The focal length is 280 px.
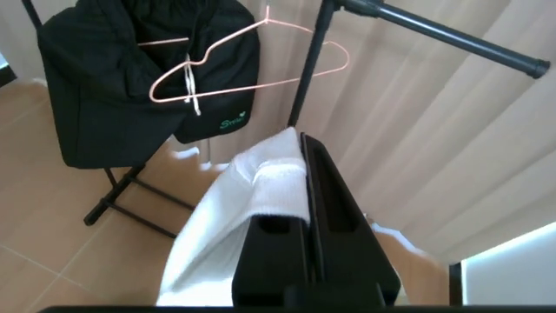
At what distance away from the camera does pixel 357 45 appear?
84.4cm

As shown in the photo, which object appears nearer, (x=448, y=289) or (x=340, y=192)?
(x=340, y=192)

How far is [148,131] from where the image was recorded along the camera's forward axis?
749 mm

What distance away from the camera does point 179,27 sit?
2.008ft

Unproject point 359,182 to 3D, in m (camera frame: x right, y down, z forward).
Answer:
(0.385, 0.112, 1.283)

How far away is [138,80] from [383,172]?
96.6 centimetres

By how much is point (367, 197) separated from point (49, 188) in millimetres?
1497

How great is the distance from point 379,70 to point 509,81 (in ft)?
1.092

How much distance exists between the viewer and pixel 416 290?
1292 mm

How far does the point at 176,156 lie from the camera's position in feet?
5.120

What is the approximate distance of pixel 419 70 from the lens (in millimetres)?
816

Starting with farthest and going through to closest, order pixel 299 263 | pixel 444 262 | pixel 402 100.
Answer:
pixel 444 262 > pixel 402 100 > pixel 299 263

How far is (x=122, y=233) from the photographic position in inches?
50.12

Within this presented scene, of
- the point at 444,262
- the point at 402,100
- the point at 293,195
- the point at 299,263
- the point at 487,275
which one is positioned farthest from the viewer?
the point at 444,262

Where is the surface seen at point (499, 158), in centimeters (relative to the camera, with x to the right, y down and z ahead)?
(73.2, 0.4, 90.6)

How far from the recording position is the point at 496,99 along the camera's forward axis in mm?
782

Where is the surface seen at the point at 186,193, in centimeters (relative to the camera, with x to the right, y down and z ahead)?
(-44.4, 18.2, 143.4)

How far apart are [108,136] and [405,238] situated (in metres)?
1.396

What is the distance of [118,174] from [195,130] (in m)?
0.833

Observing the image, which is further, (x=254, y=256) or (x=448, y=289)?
(x=448, y=289)

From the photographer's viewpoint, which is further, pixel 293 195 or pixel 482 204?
pixel 482 204

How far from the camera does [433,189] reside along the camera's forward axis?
111.9cm

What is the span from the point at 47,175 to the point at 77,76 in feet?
3.607
